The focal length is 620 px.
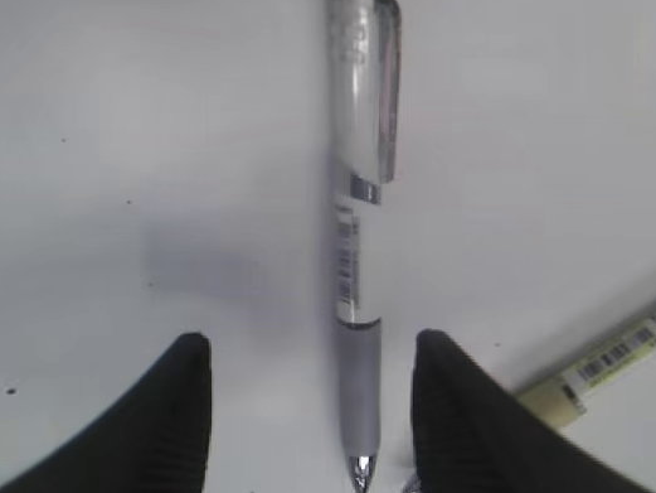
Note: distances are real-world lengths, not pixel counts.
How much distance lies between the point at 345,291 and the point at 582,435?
84 millimetres

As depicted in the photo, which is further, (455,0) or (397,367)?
(397,367)

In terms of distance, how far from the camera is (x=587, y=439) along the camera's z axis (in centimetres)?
18.4

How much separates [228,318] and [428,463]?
0.070m

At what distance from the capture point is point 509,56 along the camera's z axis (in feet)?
0.470

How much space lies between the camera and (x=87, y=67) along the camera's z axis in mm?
137

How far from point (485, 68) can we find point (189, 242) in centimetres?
8.2

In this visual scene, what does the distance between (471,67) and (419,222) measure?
0.128 feet

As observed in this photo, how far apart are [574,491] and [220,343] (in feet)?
0.355

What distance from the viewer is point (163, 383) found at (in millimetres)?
96

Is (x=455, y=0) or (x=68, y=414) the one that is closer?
(x=455, y=0)

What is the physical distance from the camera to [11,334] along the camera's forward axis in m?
0.160

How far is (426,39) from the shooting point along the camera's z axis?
0.140m

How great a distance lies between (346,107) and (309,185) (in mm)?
21

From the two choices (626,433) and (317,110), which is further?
(626,433)

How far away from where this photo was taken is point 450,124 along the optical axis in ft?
0.485

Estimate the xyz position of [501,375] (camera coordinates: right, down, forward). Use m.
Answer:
(0.047, 0.035, 0.174)

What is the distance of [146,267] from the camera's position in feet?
0.510

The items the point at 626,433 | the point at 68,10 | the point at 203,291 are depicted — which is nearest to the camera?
the point at 68,10

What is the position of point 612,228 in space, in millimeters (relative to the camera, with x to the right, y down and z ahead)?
(72, -5, 161)

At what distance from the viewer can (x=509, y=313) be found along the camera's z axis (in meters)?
0.168

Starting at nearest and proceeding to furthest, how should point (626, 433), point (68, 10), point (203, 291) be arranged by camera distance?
point (68, 10) < point (203, 291) < point (626, 433)

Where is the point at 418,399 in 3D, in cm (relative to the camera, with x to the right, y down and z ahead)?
(1.6, 2.8, 11.6)
